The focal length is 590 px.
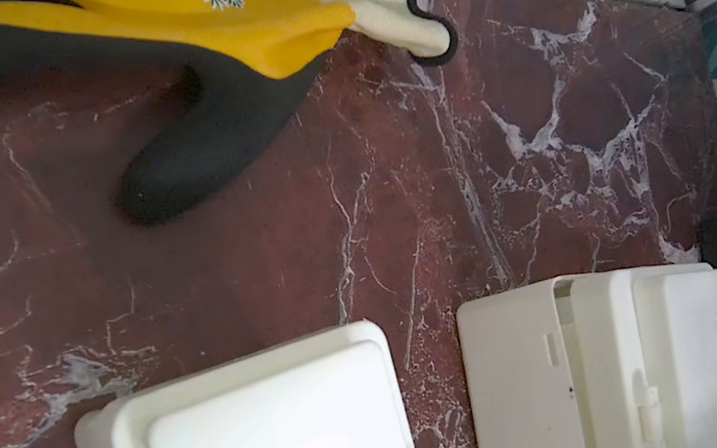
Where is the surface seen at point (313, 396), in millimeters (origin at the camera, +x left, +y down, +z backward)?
(13, 45, -156)

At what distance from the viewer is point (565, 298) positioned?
0.879 ft

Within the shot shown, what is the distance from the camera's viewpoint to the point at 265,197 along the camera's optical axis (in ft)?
0.889

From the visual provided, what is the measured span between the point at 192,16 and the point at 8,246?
0.351 feet

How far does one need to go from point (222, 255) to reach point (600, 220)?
0.289 metres

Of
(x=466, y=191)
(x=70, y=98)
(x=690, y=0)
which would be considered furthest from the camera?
(x=690, y=0)

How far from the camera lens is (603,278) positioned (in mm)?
258

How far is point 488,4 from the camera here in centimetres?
40.6

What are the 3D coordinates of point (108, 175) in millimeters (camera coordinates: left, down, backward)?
(98, -17, -230)

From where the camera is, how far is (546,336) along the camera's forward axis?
0.273 meters

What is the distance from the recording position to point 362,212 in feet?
0.991

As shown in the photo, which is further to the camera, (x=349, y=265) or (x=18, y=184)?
(x=349, y=265)

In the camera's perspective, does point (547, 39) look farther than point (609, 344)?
Yes

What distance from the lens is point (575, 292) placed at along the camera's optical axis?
265mm

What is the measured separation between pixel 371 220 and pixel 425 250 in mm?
37

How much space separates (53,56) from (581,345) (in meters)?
0.233

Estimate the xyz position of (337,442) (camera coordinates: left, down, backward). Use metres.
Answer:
(0.006, 0.057, -0.157)

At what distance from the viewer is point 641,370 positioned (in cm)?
25.4

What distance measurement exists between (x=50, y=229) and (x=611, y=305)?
22.4 centimetres

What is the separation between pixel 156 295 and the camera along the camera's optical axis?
0.229m

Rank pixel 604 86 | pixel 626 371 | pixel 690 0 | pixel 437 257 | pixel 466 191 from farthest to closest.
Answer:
1. pixel 690 0
2. pixel 604 86
3. pixel 466 191
4. pixel 437 257
5. pixel 626 371

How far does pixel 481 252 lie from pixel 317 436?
0.215 metres

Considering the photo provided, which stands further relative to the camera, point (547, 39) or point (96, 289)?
point (547, 39)
